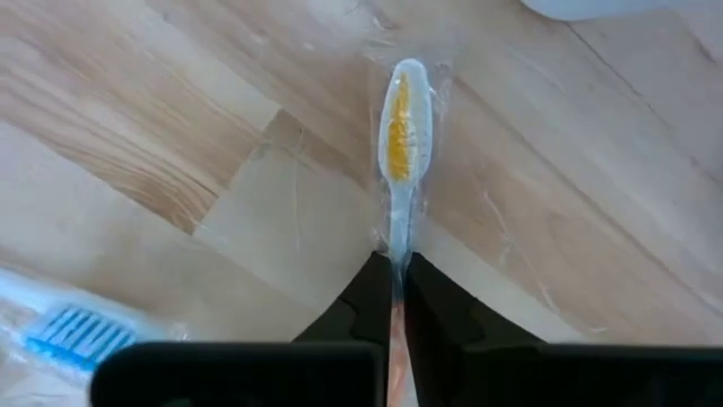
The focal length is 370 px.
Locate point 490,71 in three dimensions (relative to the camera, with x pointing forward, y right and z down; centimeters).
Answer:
(9.0, 3.2, -3.3)

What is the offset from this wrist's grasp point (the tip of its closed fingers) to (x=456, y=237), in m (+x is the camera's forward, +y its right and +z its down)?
(-0.008, 0.016, -0.009)

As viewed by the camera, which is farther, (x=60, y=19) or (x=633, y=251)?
(x=633, y=251)

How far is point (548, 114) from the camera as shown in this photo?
0.095m

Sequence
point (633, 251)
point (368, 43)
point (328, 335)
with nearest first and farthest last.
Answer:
point (328, 335), point (368, 43), point (633, 251)

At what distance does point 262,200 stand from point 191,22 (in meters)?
0.042

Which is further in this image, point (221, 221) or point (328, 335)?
point (221, 221)

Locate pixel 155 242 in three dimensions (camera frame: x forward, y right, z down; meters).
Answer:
(0.091, -0.051, 0.009)

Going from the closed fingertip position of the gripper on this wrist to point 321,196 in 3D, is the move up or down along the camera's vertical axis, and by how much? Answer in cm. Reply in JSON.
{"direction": "up", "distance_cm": 2.1}

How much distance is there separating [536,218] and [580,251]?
1.9 cm

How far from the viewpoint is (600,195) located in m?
0.104

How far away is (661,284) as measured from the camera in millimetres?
115

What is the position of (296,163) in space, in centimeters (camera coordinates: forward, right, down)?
(9.0, -1.6, -1.0)

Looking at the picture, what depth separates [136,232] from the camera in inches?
3.52

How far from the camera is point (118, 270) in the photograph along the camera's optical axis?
3.59 inches

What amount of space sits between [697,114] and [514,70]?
0.057m

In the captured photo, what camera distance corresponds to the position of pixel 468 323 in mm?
64

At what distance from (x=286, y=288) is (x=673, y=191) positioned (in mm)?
115

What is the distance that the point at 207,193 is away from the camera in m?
0.089

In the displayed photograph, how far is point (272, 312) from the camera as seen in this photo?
100mm

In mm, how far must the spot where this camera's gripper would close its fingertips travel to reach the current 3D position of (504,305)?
34

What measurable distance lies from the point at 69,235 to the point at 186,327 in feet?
0.118

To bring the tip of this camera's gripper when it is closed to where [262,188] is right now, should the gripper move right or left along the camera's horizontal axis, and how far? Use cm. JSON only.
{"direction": "left", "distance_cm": 3.5}

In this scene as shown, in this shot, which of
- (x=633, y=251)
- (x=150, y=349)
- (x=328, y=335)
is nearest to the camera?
(x=150, y=349)

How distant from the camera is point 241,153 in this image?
0.088 m

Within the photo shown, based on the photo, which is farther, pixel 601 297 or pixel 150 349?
pixel 601 297

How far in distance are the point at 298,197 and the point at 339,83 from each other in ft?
0.097
